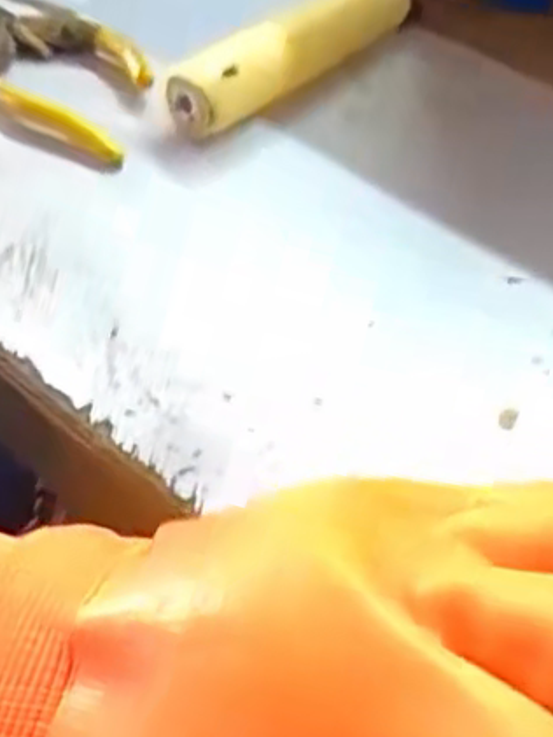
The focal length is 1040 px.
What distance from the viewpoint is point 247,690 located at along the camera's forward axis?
0.153 meters

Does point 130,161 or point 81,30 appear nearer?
point 130,161

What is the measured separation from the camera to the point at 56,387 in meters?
0.315

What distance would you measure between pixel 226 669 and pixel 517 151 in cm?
30.9

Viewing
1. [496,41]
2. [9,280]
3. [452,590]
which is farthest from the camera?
[496,41]

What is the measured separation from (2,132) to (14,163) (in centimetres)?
2.9

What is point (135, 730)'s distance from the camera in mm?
158

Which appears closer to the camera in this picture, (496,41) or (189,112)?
(189,112)

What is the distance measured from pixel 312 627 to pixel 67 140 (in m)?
0.290

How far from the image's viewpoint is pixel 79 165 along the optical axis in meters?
0.393

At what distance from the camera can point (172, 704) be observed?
6.18 inches

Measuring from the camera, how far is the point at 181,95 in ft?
1.276

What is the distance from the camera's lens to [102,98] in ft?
1.413

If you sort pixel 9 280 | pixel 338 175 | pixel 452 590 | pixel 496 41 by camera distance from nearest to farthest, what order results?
1. pixel 452 590
2. pixel 9 280
3. pixel 338 175
4. pixel 496 41

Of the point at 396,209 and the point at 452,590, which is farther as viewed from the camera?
the point at 396,209

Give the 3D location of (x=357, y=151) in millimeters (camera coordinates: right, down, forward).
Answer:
(32, -87, 414)

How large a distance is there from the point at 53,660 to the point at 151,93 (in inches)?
11.44

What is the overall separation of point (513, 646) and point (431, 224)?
8.97 inches

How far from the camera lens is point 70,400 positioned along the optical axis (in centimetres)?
31.2

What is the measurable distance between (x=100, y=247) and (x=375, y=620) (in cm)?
23.1

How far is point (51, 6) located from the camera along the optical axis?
472mm

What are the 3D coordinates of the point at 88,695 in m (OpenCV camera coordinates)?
(-0.031, 0.053, 0.169)

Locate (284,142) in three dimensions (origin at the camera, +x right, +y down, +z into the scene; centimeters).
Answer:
(0.3, -8.8, 40.2)
